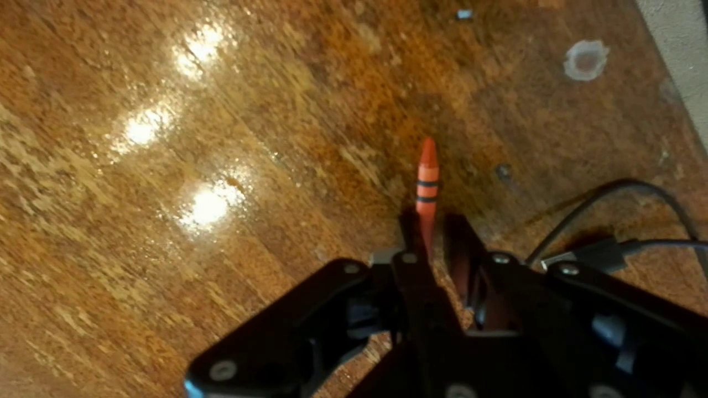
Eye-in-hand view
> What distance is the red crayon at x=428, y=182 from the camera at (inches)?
Around 6.1in.
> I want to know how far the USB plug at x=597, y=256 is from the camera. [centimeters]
16.7cm.
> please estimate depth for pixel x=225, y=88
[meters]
About 0.151m.
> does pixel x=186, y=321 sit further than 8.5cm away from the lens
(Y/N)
Y.
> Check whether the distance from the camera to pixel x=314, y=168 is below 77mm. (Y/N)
N.
